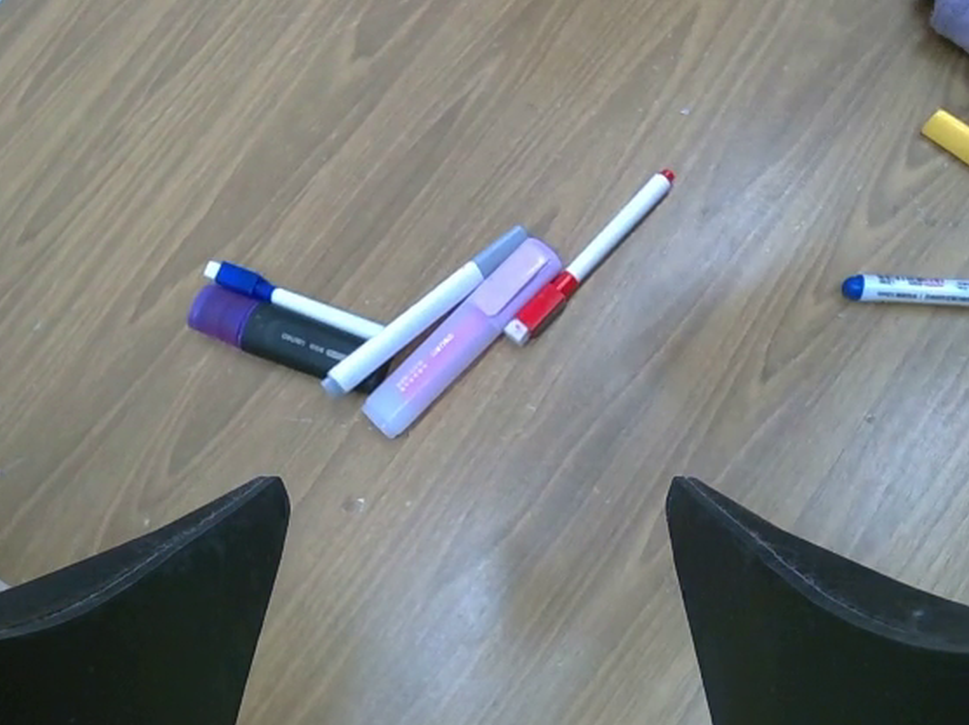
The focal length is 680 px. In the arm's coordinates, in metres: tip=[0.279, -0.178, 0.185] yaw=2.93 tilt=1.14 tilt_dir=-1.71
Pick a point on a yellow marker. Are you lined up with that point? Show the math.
Yellow marker: at (961, 139)
Where the gripper would land, going straight down: (549, 543)
Gap right in the image ≈ 0.196 m
Gap up in the image ≈ 0.178 m
Image right, in the arm's axes = (cos(yaw), sin(yaw)) = (cos(2.93), sin(2.93)) = (-0.978, 0.210)
Image up, in the arm's axes = (-sin(yaw), cos(yaw)) = (-0.210, -0.978)
Move = gap right × image right + gap up × image up = 0.196 × (-0.978, 0.210) + 0.178 × (-0.210, -0.978) = (-0.229, -0.133) m
Goal = tip + move = (0.279, -0.178) + (-0.229, -0.133) = (0.050, -0.311) m
Distance to move = √((-0.229)² + (-0.133)²) = 0.265 m
Lined up (within 0.02 m)? 0.265 ≥ 0.02, so no
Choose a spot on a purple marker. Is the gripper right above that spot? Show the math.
Purple marker: at (461, 338)
Where the gripper would land, going straight down: (549, 543)
Gap right in the image ≈ -0.038 m
Gap up in the image ≈ 0.094 m
Image right, in the arm's axes = (cos(yaw), sin(yaw)) = (cos(2.93), sin(2.93)) = (-0.978, 0.210)
Image up, in the arm's axes = (-sin(yaw), cos(yaw)) = (-0.210, -0.978)
Move = gap right × image right + gap up × image up = -0.038 × (-0.978, 0.210) + 0.094 × (-0.210, -0.978) = (0.017, -0.100) m
Goal = tip + move = (0.279, -0.178) + (0.017, -0.100) = (0.296, -0.278) m
Distance to move = √(0.017² + (-0.100)²) = 0.101 m
Lined up (within 0.02 m)? 0.101 ≥ 0.02, so no
